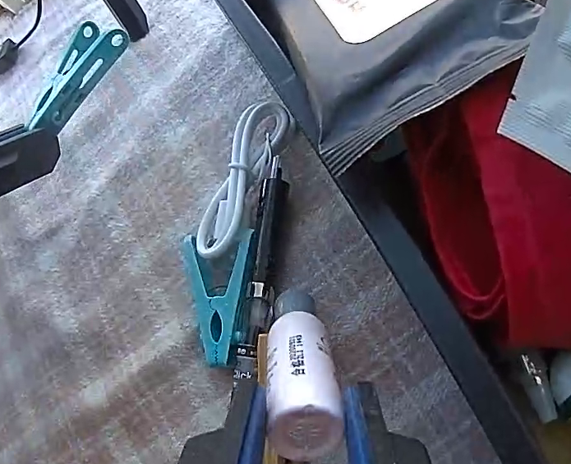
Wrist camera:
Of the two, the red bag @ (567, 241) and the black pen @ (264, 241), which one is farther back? Looks like the black pen.
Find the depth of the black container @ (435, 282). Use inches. 5.2 inches or so.
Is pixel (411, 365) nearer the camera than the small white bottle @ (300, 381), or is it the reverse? The small white bottle @ (300, 381).
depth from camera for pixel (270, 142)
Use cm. The depth is 20.9 centimeters.
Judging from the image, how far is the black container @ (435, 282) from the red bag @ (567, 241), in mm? Looks like 37 millimeters.
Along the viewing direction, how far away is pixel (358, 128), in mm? Roughly 135 millimeters.
